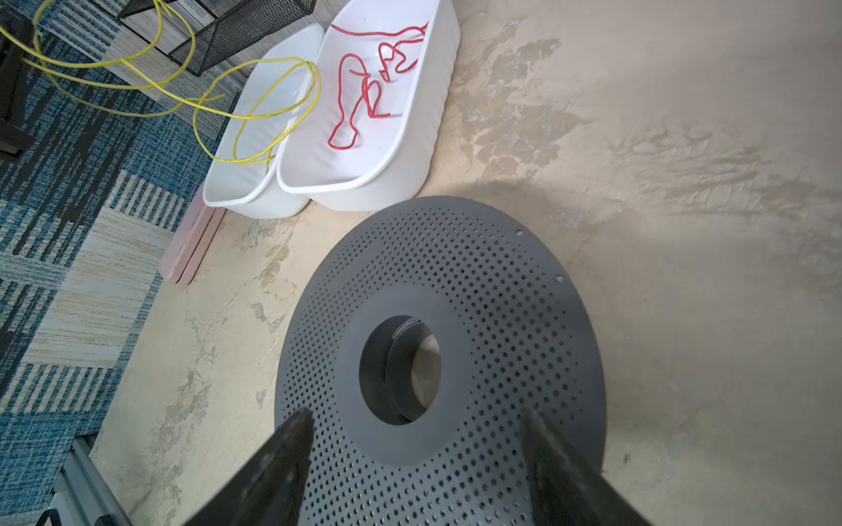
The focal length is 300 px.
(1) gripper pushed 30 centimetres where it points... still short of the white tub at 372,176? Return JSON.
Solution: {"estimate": false}
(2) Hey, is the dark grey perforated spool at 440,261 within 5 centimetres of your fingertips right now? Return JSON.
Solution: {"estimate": false}
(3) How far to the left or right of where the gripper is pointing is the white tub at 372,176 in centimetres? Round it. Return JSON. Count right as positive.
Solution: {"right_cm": -3}
